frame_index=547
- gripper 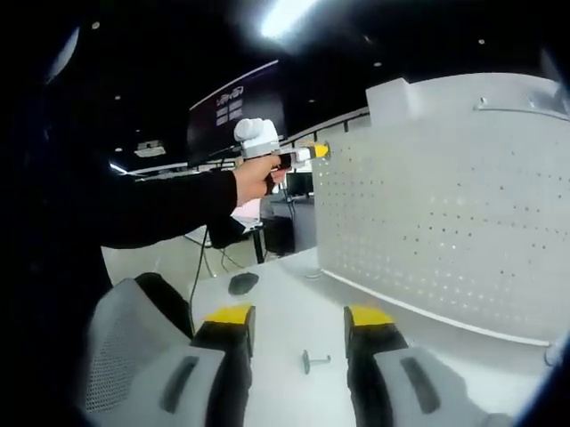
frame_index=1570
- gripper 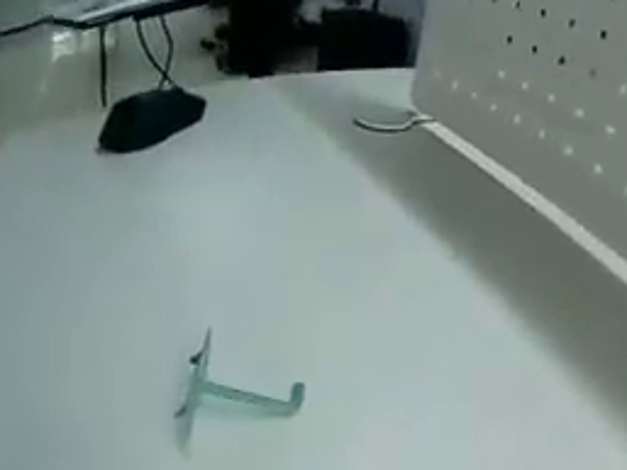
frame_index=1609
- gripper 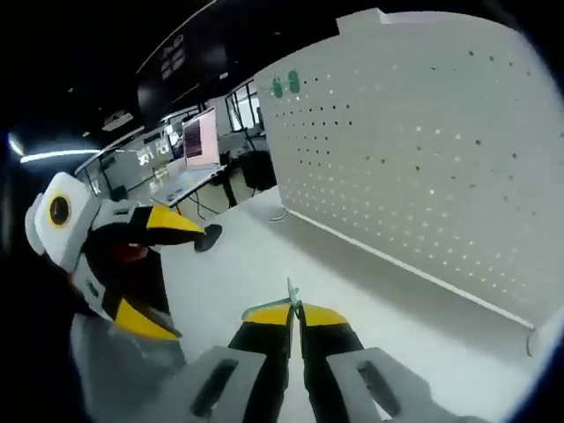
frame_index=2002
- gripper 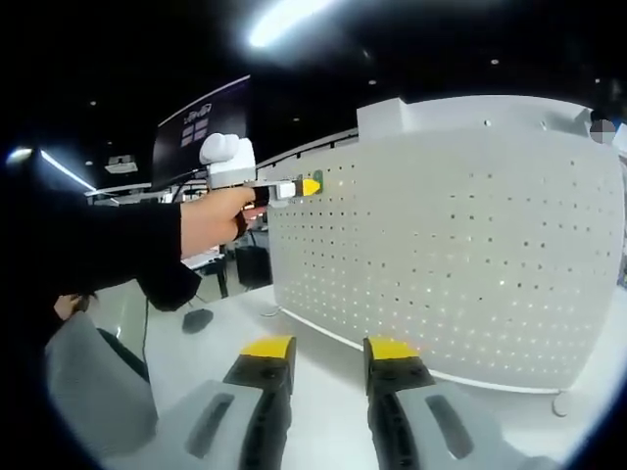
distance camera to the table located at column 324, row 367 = 12.3 inches
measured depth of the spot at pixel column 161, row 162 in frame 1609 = 170.0 inches
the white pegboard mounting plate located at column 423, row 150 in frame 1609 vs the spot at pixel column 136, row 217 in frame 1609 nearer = the spot at pixel column 136, row 217 in frame 1609
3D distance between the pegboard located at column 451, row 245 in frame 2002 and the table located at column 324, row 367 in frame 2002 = 11.1 inches
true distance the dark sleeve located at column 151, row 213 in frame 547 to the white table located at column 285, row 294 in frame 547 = 13.8 inches
